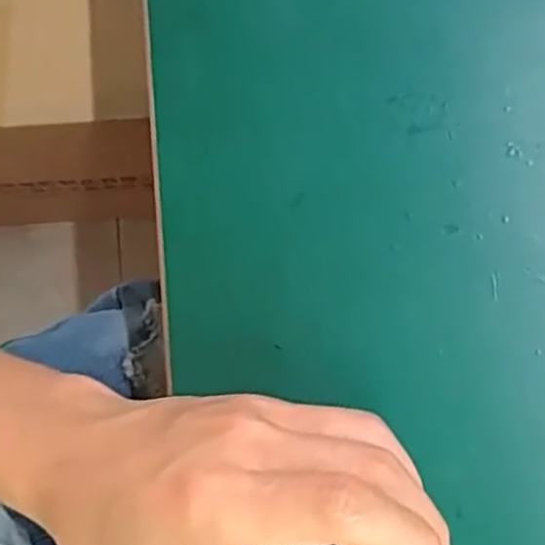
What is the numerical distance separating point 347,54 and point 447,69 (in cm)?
4.6

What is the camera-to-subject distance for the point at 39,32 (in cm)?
73.6

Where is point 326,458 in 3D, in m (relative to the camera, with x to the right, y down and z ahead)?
(0.019, 0.058, 0.229)

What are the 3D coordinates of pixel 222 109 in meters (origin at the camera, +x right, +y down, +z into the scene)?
(-0.020, -0.073, 0.308)

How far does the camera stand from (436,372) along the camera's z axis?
0.286 metres

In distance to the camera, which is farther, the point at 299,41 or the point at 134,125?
the point at 134,125

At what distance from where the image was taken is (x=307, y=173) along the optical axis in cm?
30.1

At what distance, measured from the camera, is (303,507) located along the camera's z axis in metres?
0.210

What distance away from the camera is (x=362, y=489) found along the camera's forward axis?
213 millimetres

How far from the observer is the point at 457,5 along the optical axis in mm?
305

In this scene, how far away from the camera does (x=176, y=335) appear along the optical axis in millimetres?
305

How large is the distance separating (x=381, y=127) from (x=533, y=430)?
0.142 m

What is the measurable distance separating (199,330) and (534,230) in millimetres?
149

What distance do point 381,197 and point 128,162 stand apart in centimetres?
54.8

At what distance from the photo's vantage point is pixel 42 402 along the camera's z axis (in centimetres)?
28.5

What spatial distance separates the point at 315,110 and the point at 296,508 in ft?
0.557

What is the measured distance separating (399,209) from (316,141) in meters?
0.047

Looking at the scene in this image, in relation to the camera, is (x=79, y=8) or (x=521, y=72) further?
(x=79, y=8)

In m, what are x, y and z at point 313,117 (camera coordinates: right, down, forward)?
(0.019, -0.070, 0.305)

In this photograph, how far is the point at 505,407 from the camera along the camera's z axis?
10.94 inches
